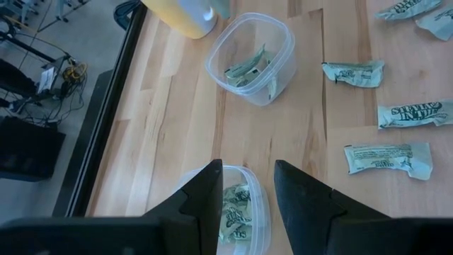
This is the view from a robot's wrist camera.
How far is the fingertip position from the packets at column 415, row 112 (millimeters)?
157
